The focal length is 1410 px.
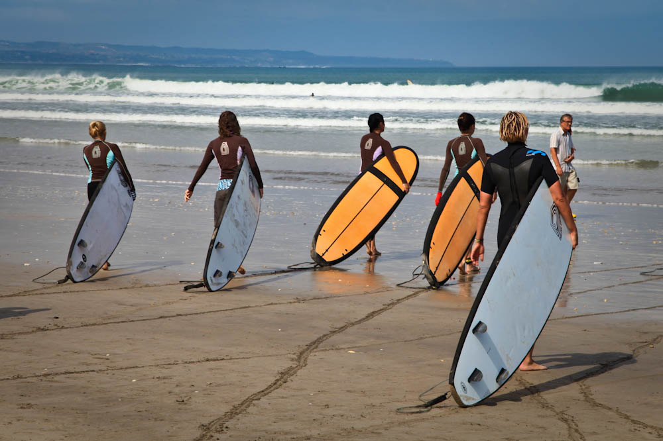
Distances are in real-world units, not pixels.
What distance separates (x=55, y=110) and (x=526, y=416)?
64219mm

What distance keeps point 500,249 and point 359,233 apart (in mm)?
8484

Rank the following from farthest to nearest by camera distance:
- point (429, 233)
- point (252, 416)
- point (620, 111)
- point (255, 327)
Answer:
point (620, 111), point (429, 233), point (255, 327), point (252, 416)

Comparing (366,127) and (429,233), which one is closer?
(429,233)

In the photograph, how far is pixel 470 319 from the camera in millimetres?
7227

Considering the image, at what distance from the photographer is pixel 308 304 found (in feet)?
40.0

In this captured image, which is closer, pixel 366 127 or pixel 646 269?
pixel 646 269

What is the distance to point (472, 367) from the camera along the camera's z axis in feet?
24.0

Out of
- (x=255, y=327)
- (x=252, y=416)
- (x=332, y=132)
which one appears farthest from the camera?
(x=332, y=132)

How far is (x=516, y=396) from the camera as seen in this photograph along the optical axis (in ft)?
26.3

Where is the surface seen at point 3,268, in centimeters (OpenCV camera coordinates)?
(-337, 49, 1446)

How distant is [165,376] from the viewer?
8383 mm

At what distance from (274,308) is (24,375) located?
3801 millimetres

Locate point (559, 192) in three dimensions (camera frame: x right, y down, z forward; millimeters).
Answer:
(1280, -158, 7914)

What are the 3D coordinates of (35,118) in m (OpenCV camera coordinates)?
(-13.27, -4.56, 63.09)

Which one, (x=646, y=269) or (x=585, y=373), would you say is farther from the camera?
(x=646, y=269)

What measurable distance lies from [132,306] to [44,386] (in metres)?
3.89

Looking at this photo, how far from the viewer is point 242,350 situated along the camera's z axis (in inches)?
374

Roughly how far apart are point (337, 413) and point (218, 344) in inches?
98.7

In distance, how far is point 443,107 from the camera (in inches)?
2943

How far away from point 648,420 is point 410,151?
910 centimetres

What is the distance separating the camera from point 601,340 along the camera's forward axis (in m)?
10.3

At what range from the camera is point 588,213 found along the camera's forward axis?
2269 centimetres
